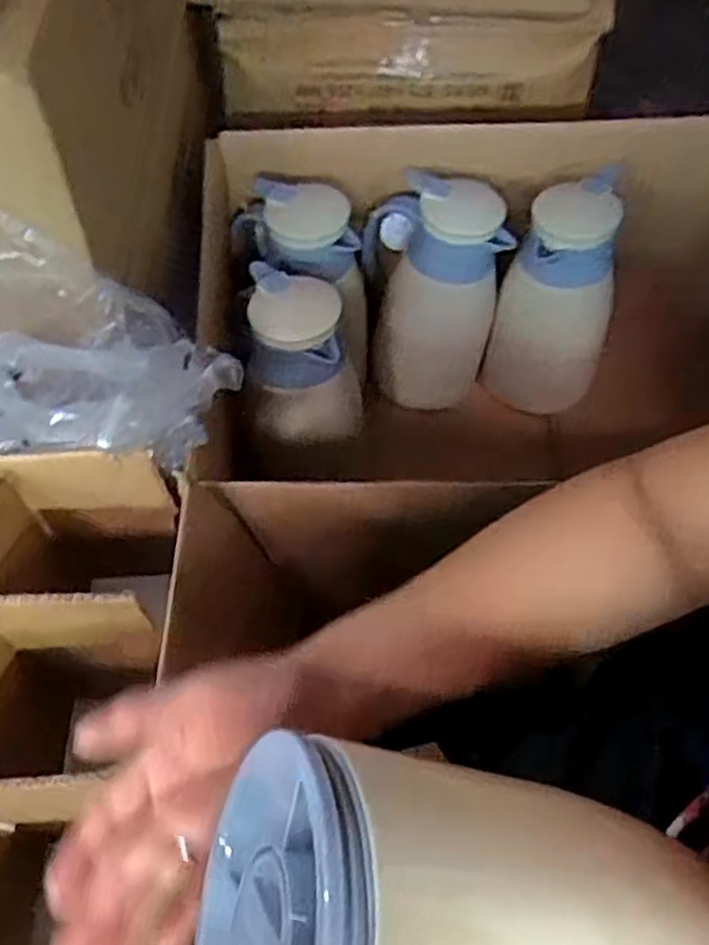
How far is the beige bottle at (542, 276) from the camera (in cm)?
91.1
